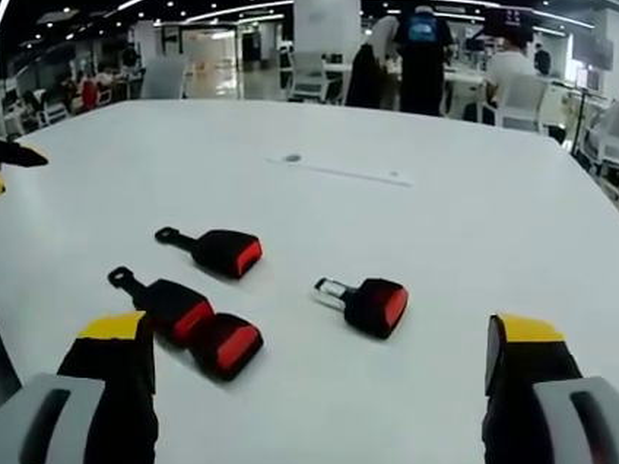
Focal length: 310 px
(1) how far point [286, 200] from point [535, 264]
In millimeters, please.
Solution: About 389mm, straight-line.
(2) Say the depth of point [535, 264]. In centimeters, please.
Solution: I'd estimate 33.0cm.
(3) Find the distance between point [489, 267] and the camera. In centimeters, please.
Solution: It's roughly 33.7cm from the lens.
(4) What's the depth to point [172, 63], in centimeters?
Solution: Close to 149.5cm.
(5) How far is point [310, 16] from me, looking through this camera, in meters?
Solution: The camera is 4.703m from point [310, 16].
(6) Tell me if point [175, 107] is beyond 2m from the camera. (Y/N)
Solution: N
